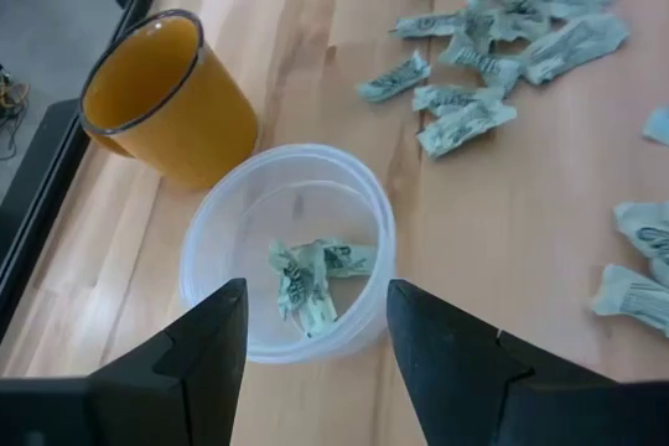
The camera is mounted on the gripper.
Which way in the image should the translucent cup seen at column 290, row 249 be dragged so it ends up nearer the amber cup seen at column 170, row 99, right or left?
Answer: left
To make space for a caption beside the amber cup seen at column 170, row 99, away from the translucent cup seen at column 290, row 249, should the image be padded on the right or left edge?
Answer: left
